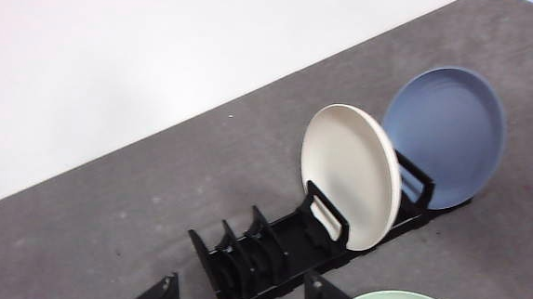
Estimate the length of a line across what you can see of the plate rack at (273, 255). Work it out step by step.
Physical size ~ 13.0 cm
Edge pixels: (309, 182), (349, 261)
Apparent size = sqrt((349 - 309)**2 + (261 - 182)**2) = 89 px
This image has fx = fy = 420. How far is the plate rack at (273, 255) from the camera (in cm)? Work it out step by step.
Depth = focal length * physical size / apparent size = 420 * 13.0 / 89 = 61.3 cm
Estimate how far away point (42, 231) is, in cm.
77.0
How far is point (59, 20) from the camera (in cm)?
70.5
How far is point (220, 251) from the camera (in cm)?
62.8
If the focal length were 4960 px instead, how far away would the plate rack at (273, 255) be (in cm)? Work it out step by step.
Depth = focal length * physical size / apparent size = 4960 * 13.0 / 89 = 724.5 cm
